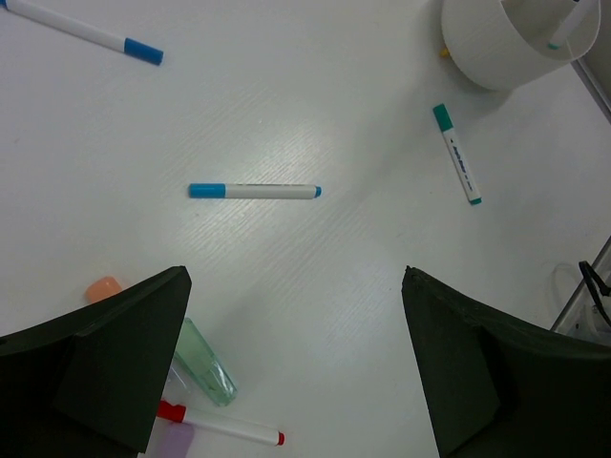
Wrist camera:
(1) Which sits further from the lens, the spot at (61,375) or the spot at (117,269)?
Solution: spot at (117,269)
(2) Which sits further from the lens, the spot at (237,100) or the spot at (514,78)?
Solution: spot at (514,78)
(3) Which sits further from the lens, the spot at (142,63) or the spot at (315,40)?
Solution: spot at (315,40)
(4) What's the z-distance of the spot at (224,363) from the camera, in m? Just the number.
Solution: 0.328
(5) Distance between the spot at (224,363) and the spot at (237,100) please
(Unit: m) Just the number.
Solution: 0.240
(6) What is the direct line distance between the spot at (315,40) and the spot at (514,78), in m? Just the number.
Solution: 0.220
